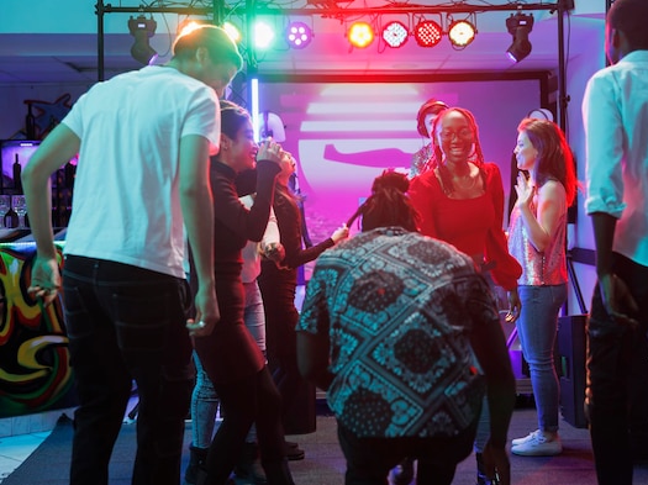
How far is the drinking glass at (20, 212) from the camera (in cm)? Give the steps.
Opposite edges: (17, 194), (20, 227)
Real size ~ 28.9 cm
Size in the image = sqrt((20 - 17)**2 + (227 - 194)**2) = 33 px
Focal length ~ 840 px
Depth = focal length * real size / size in the image = 840 * 28.9 / 33 = 735.6 cm
